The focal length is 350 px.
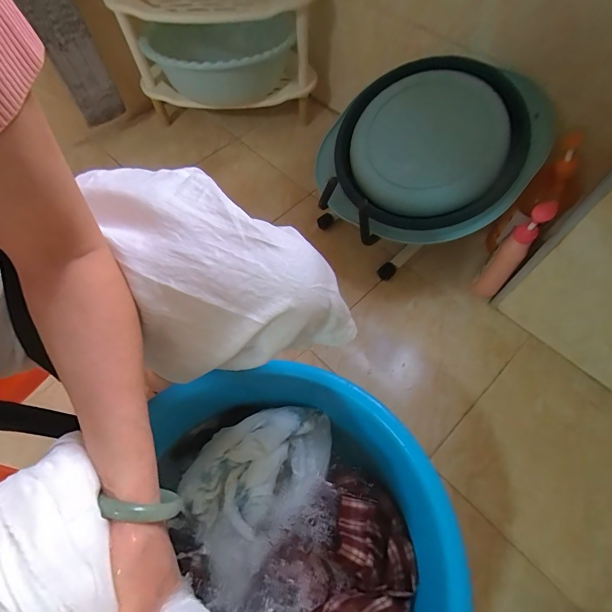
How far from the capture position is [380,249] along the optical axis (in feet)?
2.722

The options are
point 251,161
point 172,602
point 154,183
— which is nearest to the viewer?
point 172,602

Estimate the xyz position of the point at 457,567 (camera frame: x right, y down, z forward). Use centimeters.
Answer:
(18.2, 31.6, 42.8)

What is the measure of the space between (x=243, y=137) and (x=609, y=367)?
0.993 metres

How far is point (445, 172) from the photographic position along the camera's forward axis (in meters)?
0.617

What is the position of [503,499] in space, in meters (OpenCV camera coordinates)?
(0.328, 0.320, 0.588)

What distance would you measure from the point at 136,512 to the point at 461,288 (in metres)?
0.706

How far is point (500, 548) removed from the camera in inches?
21.98

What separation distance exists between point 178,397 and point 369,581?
1.160 ft

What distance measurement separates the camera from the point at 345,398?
513mm

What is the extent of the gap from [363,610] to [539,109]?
2.858 ft

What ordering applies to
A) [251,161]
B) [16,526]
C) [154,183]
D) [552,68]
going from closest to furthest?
[16,526] → [154,183] → [552,68] → [251,161]

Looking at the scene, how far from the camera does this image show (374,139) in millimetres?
644

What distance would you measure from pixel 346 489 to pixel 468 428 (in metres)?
0.265

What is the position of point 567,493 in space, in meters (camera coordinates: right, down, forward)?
(0.429, 0.308, 0.584)

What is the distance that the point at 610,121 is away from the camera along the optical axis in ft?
2.348

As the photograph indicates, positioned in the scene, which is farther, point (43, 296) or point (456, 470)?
point (456, 470)

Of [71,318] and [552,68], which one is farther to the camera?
[552,68]

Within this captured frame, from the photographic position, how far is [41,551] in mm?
242

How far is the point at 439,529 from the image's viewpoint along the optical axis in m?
0.448

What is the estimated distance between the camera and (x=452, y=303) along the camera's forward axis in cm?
75.7

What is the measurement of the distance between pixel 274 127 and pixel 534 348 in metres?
0.861
